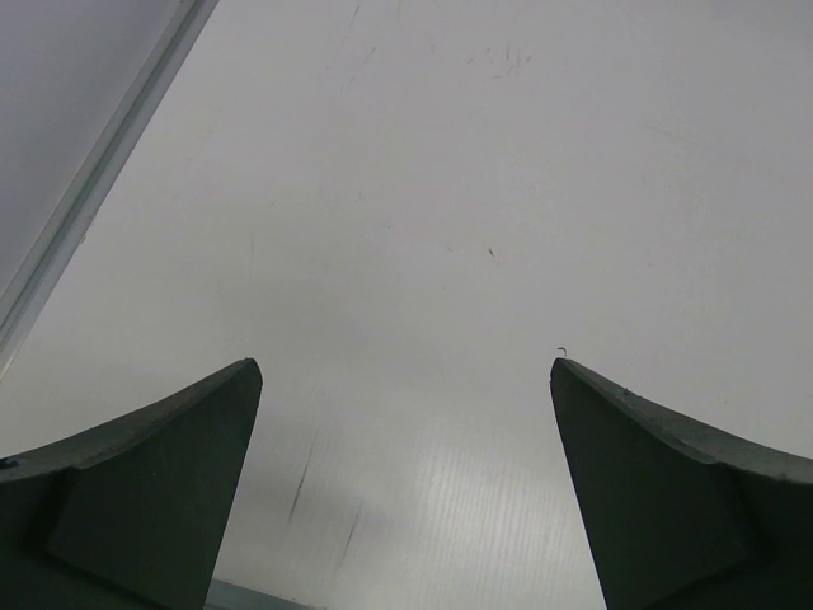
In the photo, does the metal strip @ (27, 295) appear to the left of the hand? Yes.
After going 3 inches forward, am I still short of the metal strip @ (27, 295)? Yes.
